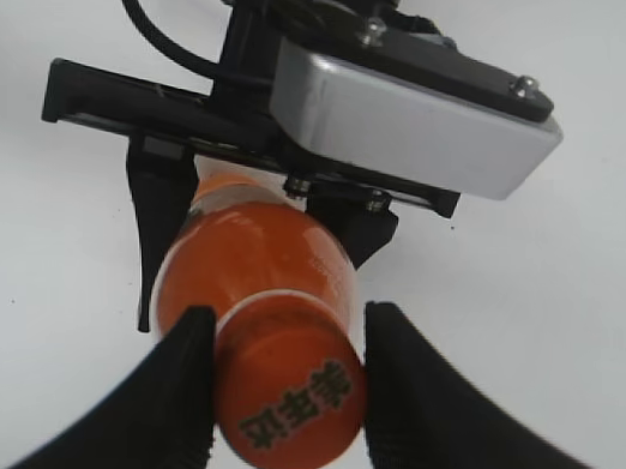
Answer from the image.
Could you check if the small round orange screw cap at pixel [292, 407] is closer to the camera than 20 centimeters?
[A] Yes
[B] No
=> A
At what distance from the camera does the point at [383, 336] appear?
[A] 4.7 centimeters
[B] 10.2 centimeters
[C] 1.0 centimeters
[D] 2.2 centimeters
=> B
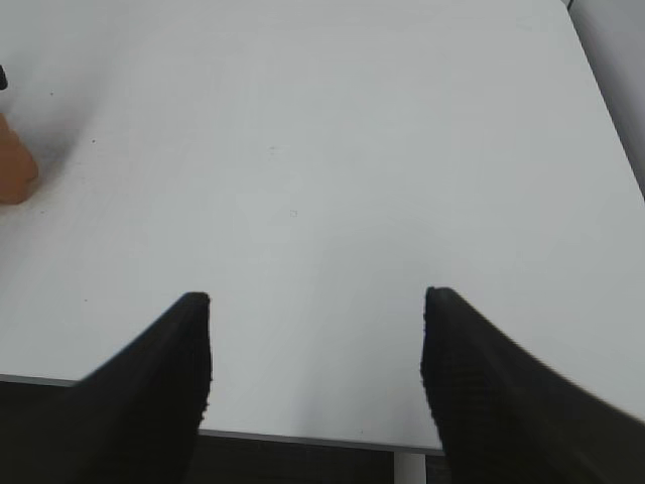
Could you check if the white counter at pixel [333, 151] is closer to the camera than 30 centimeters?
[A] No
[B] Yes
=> A
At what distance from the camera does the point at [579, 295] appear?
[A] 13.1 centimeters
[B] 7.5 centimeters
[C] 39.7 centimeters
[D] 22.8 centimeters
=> C
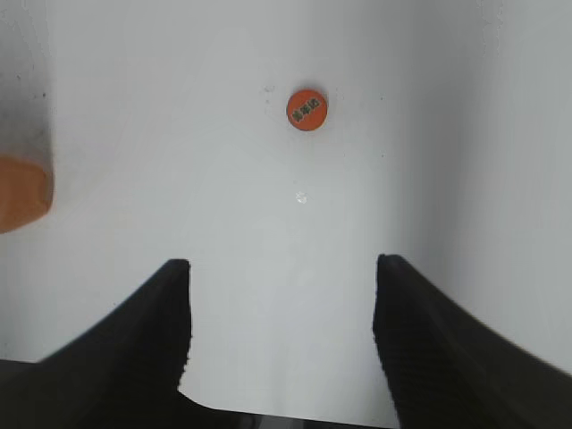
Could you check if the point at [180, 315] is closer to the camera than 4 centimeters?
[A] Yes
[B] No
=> B
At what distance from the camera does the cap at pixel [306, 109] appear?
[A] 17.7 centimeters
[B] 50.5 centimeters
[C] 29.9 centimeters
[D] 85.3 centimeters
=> C
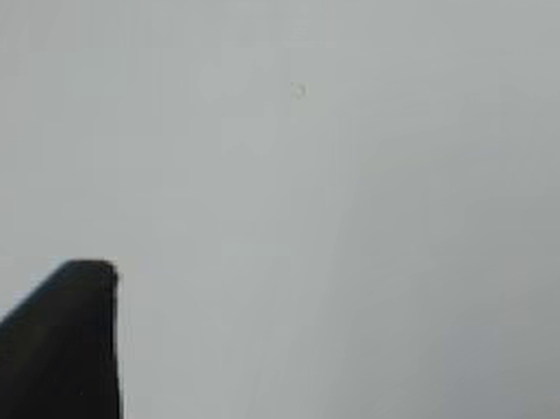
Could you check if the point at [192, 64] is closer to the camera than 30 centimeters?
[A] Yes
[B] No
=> B
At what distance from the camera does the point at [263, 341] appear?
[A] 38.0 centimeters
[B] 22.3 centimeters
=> A
